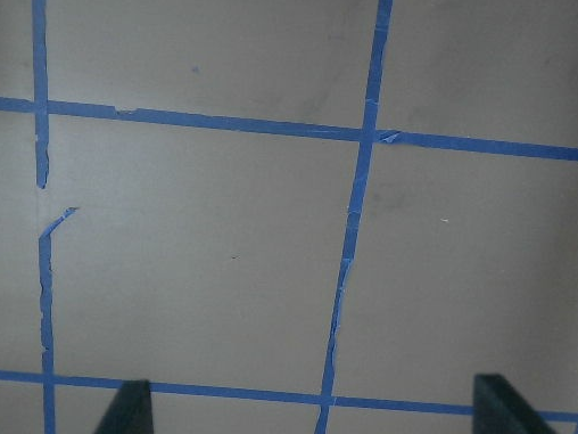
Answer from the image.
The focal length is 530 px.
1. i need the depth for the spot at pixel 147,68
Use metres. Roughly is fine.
That's 0.38m.
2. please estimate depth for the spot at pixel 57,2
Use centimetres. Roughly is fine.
36cm or so.
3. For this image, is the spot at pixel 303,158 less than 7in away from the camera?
No.
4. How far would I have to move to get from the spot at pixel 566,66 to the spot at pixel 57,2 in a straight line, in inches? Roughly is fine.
My estimate is 15in.
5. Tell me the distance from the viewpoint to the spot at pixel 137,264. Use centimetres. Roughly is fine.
I'd estimate 43cm.
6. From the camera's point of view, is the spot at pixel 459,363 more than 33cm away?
Yes.
